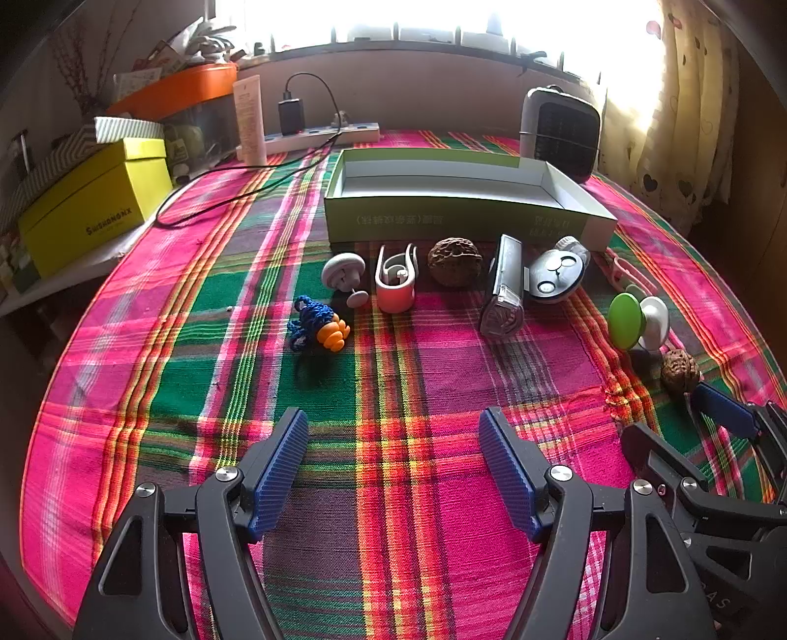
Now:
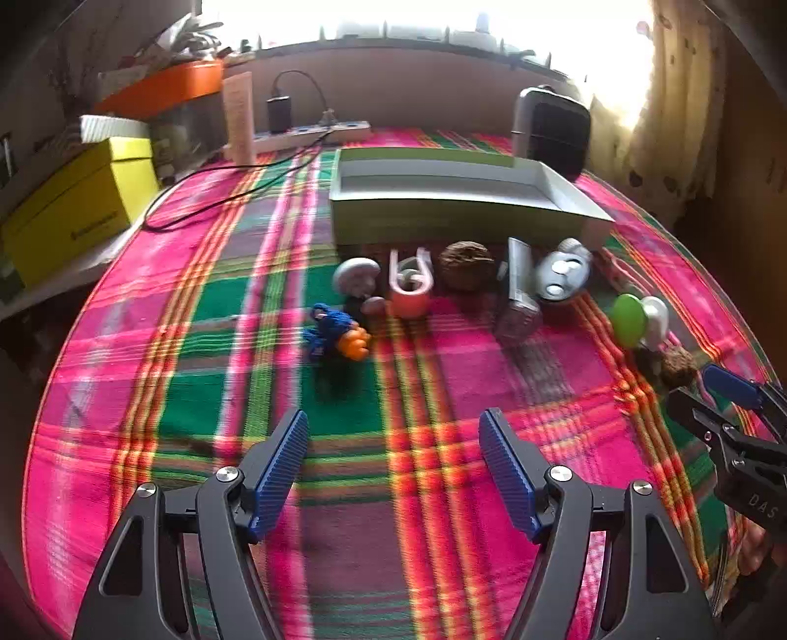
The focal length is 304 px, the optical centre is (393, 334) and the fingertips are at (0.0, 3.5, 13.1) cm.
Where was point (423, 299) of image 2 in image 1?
[407, 294]
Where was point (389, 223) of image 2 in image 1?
[384, 220]
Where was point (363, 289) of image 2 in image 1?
[349, 283]
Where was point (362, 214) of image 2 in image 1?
[356, 212]
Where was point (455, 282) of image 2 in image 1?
[442, 278]
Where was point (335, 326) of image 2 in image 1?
[315, 318]
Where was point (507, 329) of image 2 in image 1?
[492, 326]
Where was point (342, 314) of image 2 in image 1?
[322, 306]
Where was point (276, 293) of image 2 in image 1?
[270, 287]
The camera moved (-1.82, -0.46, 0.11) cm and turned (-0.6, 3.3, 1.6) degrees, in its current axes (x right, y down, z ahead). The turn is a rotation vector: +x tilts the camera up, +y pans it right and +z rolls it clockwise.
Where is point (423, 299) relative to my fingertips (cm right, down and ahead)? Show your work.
Match in image 1: (407, 294)
Lens distortion: small
Without the rotation = (407, 294) rotated by (0.6, -3.3, -1.6) degrees = (388, 291)
Parallax in x = 388 - 423 = -35 px
Pixels from centre = 388 - 393 = -5 px
Depth = (focal length · move right - pixels from centre · move ahead) / parallax = (304 · (-1.82) - (-5) · 0.11) / (-35) = (-553.28 - (-0.55)) / (-35) = -552.73 / (-35) = 15.8 cm
Right of the camera = (x - centre x) · depth / focal length = (423 - 393) · 15.8 / 304 = 1.6 cm
Down from the camera = (y - centre y) · depth / focal length = (299 - 334) · 15.8 / 304 = -1.8 cm
From the fingertips = (right, down, depth) - fingertips = (1.6, -1.8, 15.8) - (0.0, 3.5, 13.1) = (1.6, -5.3, 2.7) cm
Between the fingers? no
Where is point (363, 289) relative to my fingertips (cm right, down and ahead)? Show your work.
Match in image 1: (349, 283)
Lens distortion: small
Without the rotation = (349, 283) rotated by (0.6, -3.3, -1.6) degrees = (329, 281)
Parallax in x = 329 - 363 = -34 px
Pixels from centre = 329 - 393 = -64 px
Depth = (focal length · move right - pixels from centre · move ahead) / parallax = (304 · (-1.82) - (-64) · 0.11) / (-34) = (-553.28 - (-7.04)) / (-34) = -546.24 / (-34) = 16.1 cm
Right of the camera = (x - centre x) · depth / focal length = (363 - 393) · 16.1 / 304 = -1.6 cm
Down from the camera = (y - centre y) · depth / focal length = (289 - 334) · 16.1 / 304 = -2.4 cm
From the fingertips = (right, down, depth) - fingertips = (-1.6, -2.4, 16.1) - (0.0, 3.5, 13.1) = (-1.6, -5.9, 3.0) cm
Between the fingers? no
